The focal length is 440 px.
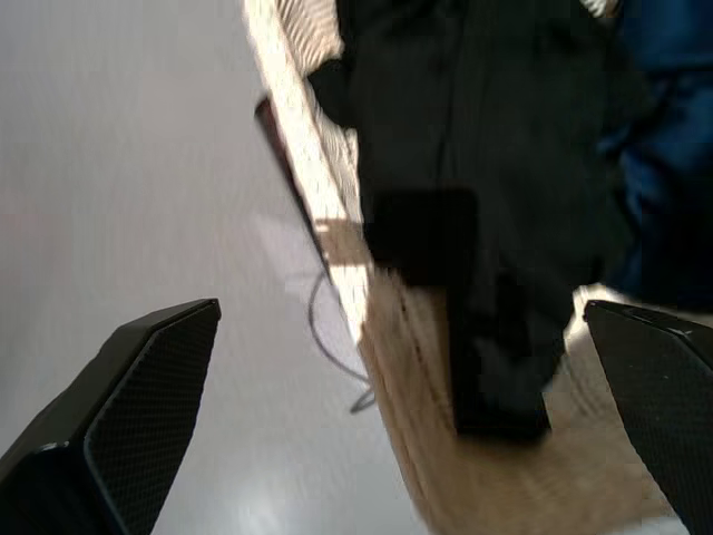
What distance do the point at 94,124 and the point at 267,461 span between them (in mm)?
565

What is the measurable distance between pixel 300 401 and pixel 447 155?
45.3 cm

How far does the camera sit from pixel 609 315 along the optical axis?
9.8 cm

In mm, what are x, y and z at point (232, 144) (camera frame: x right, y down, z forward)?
(-174, -182, 623)

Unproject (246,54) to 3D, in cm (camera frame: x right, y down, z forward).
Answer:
(-15.4, -31.4, 62.5)

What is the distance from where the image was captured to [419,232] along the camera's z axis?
24.0cm

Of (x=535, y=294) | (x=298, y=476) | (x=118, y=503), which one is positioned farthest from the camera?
(x=298, y=476)

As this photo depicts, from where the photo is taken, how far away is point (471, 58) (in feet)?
0.773

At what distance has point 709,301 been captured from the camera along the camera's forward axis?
0.232m

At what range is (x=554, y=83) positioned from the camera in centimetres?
23.0

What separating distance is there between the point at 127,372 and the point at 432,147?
0.203 meters

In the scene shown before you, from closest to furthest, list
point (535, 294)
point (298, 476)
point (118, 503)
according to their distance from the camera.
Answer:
point (118, 503), point (535, 294), point (298, 476)

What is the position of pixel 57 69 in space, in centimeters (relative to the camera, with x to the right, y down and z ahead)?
(-46.4, -31.6, 67.4)

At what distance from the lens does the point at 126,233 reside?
0.642 m

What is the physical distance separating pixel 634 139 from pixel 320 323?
43.7cm

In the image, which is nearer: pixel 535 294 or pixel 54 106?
pixel 535 294

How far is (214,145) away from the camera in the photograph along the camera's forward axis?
0.627 m

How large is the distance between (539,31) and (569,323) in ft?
0.525

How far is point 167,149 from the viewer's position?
638 mm

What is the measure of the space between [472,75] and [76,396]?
23.6cm

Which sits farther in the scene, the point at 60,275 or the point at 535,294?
the point at 60,275

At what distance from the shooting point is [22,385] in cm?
65.6

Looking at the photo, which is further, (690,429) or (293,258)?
(293,258)
